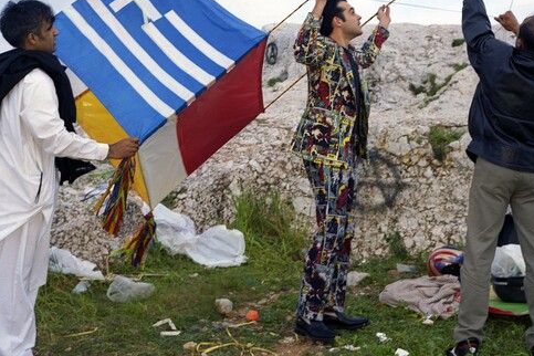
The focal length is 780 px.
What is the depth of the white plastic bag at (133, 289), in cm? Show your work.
Edge pixels: (110, 283), (152, 294)
Physical size ≈ 31.1 cm
Size in the image = √((152 - 110)² + (294 - 283)²) = 43 px
Distance from the camera = focal length · physical size / size in the image = 780 · 31.1 / 43 = 564.1 cm
